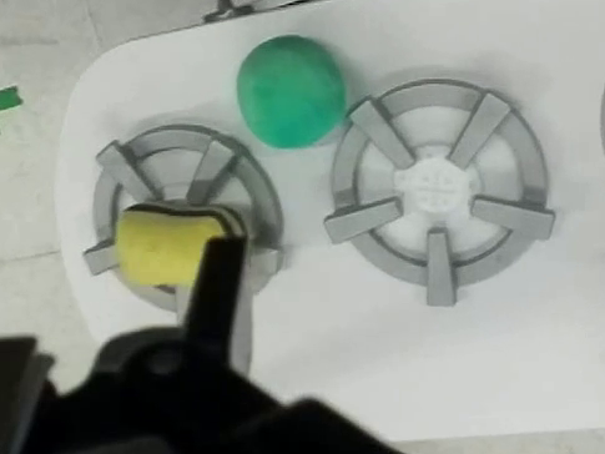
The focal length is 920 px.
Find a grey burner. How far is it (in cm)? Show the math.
Location: (447, 195)
Edges: (350, 125), (530, 243)
Apparent size = sqrt((530 - 350)^2 + (243 - 125)^2) = 215 px
Real size: about 13.6 cm
Distance = focal length * real size / apparent size = 920 * 13.6 / 215 = 58.2 cm
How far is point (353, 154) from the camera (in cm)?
58.7
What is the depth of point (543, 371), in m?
0.605
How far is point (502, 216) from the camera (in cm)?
56.5
